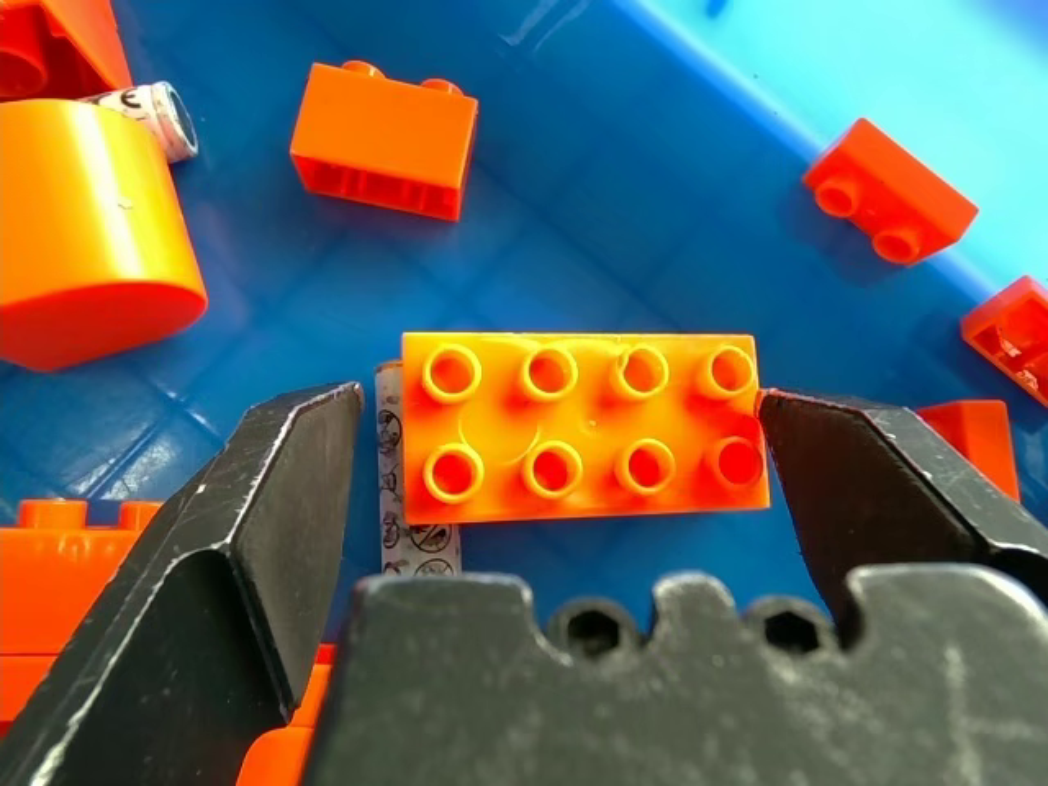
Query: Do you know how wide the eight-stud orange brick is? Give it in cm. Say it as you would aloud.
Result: three centimetres
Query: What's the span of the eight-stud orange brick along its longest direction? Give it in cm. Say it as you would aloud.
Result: six centimetres
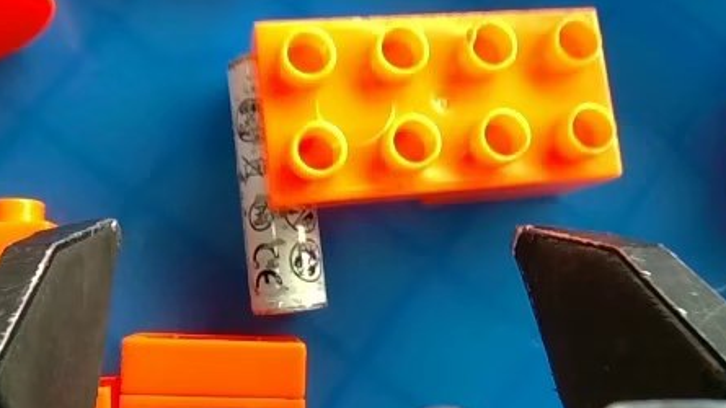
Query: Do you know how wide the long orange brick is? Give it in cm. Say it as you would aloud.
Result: three centimetres
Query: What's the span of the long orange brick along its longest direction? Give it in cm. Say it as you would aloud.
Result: six centimetres
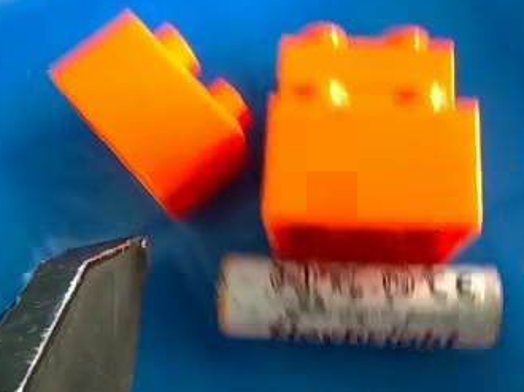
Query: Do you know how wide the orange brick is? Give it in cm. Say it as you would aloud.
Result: three centimetres
